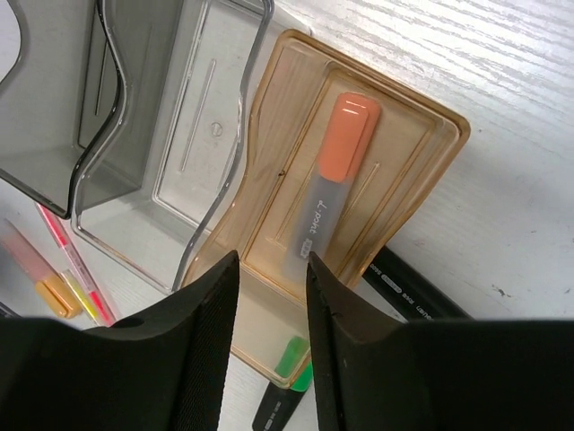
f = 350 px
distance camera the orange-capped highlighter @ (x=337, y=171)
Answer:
Estimated at 0.190 meters.
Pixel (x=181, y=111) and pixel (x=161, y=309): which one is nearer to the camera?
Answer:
Looks like pixel (x=161, y=309).
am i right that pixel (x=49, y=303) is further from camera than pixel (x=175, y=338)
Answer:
yes
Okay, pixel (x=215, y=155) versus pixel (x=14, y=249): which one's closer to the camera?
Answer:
That's pixel (x=215, y=155).
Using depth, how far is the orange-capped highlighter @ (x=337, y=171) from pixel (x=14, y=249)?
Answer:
Just about 0.349 meters.
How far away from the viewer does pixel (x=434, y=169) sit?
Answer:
Its depth is about 0.132 meters.
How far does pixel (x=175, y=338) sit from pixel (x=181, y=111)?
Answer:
Roughly 0.199 meters in a straight line.
